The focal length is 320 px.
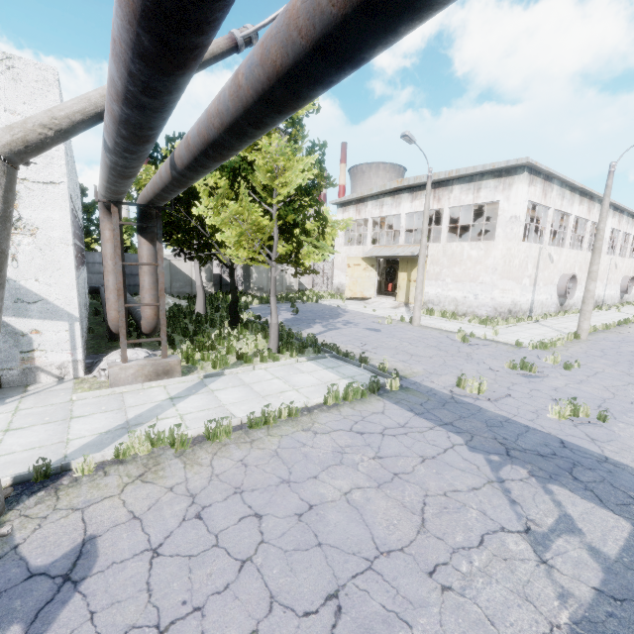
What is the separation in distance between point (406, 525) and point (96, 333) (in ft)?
49.5

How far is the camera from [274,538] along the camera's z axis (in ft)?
13.3

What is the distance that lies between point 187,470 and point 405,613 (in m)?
3.72

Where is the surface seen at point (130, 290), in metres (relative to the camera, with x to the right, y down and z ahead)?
(-16.77, -2.36, 28.47)

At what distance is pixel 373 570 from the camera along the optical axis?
368 cm

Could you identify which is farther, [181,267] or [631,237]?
[631,237]

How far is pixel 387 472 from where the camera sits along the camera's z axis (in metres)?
5.44

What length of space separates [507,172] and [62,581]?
25520 millimetres

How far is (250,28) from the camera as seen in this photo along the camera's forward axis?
4980mm

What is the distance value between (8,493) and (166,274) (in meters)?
24.2

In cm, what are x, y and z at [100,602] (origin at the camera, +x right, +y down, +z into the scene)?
(-220, 290, 322)

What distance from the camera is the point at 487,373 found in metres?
10.8

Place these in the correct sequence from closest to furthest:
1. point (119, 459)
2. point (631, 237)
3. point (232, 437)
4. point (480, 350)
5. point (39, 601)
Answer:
point (39, 601) < point (119, 459) < point (232, 437) < point (480, 350) < point (631, 237)

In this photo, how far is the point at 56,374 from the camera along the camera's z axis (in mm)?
8797

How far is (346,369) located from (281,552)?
700cm

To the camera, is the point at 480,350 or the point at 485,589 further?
the point at 480,350

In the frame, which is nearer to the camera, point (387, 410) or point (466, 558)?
point (466, 558)

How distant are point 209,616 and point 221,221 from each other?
8801 millimetres

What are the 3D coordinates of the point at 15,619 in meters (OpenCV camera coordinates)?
(-2.90, 2.91, 3.04)

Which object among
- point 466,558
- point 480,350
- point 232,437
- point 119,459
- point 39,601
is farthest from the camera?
point 480,350

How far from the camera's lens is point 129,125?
131 inches

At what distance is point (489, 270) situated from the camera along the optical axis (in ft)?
70.7

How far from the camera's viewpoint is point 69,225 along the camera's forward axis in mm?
8453
